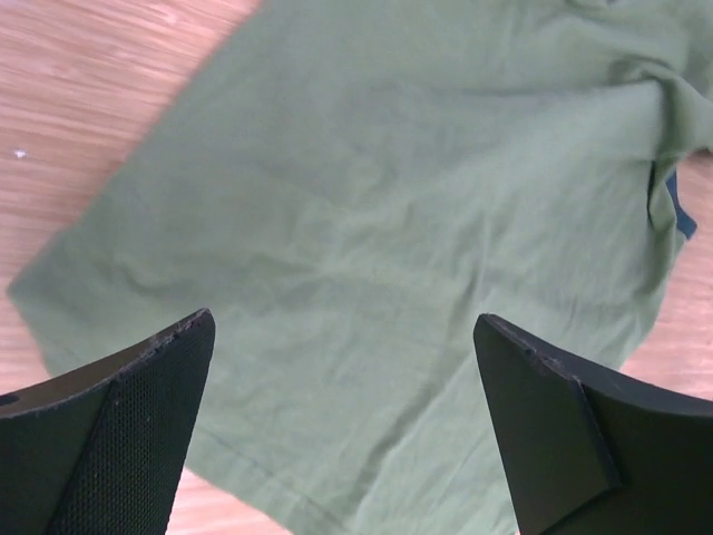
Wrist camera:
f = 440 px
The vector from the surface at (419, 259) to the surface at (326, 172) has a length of 0.089 meters.
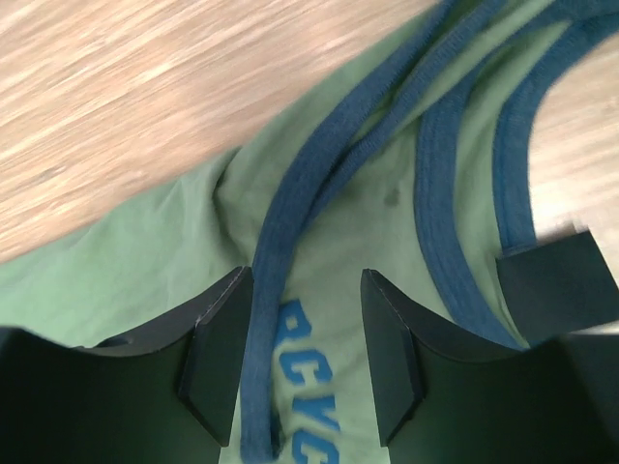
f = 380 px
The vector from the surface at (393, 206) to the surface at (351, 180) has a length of 0.023 meters.
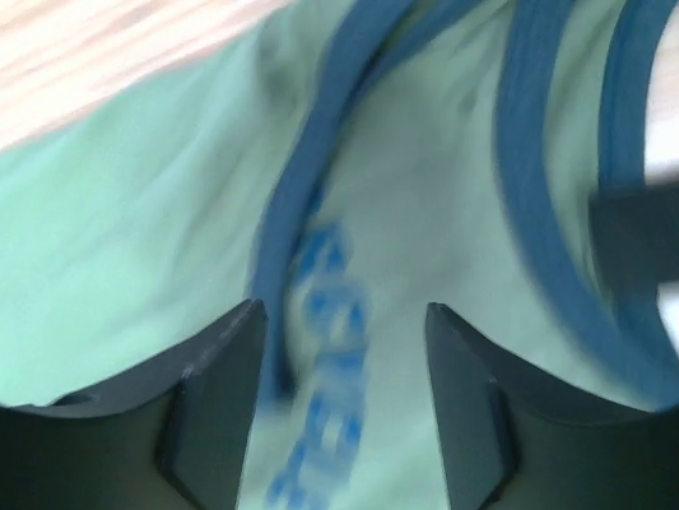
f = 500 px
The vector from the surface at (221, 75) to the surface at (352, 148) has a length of 0.064 meters.
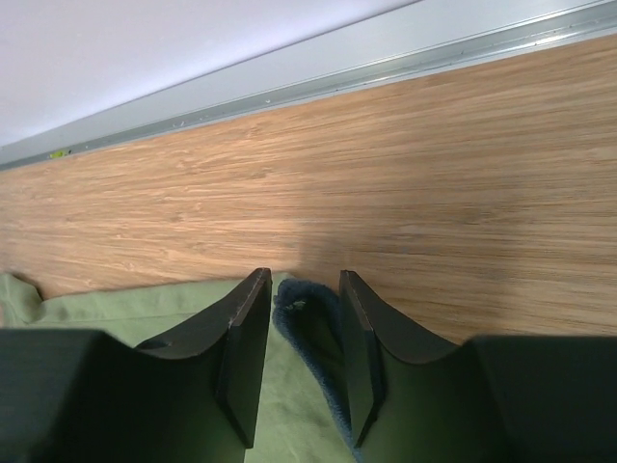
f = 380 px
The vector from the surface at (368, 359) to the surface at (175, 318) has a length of 0.181 meters.
